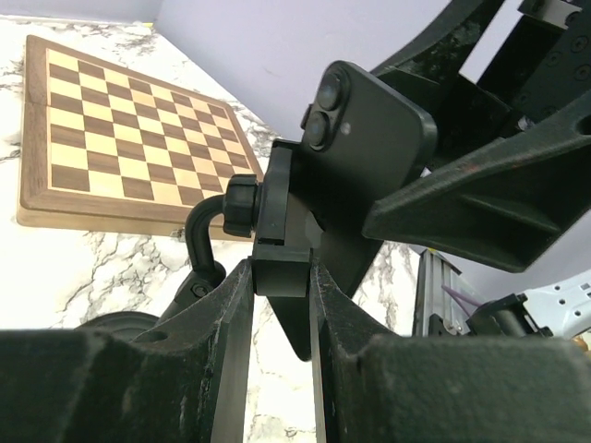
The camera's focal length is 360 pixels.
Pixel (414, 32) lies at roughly 0.61 meters from the camera.
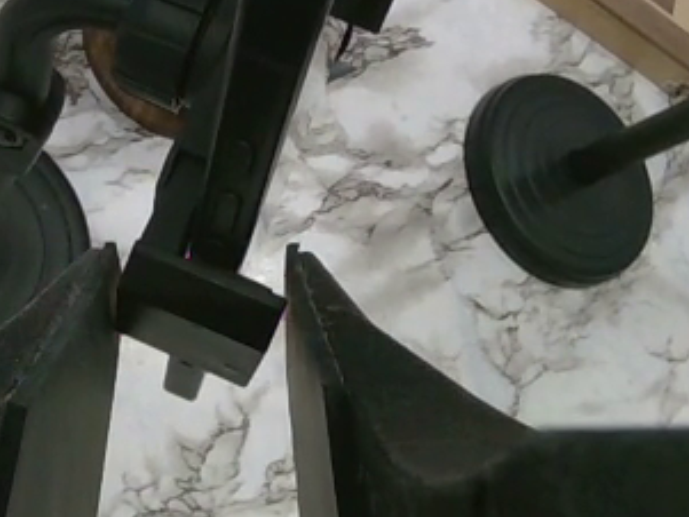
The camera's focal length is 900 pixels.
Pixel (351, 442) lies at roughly 0.08 meters from the camera.
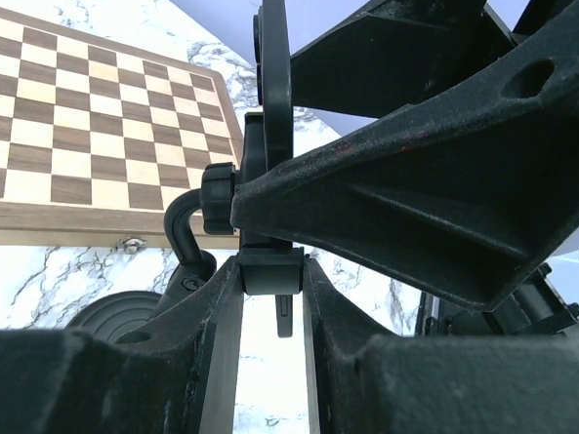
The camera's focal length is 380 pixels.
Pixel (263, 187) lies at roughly 0.11 meters from the camera.
